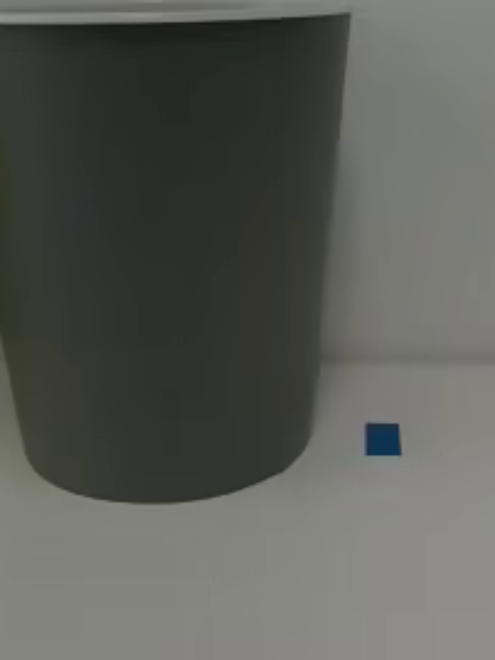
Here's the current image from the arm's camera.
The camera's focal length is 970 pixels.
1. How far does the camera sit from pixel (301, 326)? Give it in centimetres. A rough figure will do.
Around 48 cm
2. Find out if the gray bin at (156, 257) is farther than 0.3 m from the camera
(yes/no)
Yes
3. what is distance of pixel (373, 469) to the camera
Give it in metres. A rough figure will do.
Around 0.50 m
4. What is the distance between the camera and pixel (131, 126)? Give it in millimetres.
Around 387 mm
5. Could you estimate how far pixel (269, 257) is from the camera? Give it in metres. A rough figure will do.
Around 0.44 m
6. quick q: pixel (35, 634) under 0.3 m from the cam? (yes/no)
No
